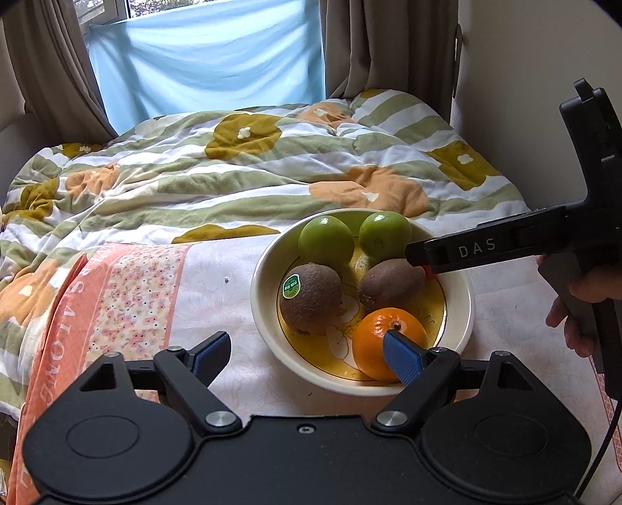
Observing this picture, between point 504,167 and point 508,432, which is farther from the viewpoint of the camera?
point 504,167

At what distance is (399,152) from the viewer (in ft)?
2.424

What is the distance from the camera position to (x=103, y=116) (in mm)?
1057

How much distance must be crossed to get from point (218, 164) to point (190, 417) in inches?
32.72

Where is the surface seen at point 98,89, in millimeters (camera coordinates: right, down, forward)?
(-1059, -924, 969)

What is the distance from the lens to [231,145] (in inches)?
33.22

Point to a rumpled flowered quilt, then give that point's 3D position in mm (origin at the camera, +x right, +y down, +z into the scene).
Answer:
(233, 175), at (-194, -255, 735)

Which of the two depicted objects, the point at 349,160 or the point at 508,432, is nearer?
the point at 508,432

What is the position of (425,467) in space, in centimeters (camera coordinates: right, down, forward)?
(2.4, 4.0, 4.5)

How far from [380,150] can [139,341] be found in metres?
0.752

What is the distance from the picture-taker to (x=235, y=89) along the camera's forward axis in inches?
47.21

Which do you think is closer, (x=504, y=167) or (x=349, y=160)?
(x=349, y=160)

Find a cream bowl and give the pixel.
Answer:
(264, 311)

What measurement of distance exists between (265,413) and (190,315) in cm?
12.5

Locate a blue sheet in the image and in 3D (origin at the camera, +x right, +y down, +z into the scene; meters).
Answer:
(210, 62), at (-0.461, -1.001, 1.079)

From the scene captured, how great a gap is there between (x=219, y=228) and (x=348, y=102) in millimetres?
863

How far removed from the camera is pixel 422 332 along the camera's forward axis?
20.0 centimetres

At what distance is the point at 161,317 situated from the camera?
0.271m

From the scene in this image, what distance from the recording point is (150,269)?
314mm

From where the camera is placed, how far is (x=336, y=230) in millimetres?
263
